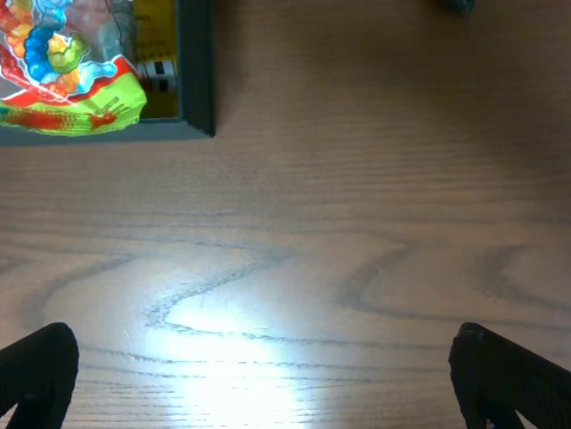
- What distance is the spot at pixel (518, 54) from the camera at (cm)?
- 26.3 centimetres.
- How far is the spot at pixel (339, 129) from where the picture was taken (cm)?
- Maybe 26.6 centimetres.
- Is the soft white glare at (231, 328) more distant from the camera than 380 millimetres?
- No
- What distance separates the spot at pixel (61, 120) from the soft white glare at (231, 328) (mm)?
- They're about 174 millimetres apart.
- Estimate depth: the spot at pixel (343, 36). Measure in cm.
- Approximately 26.0 centimetres.
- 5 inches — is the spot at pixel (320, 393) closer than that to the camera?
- No
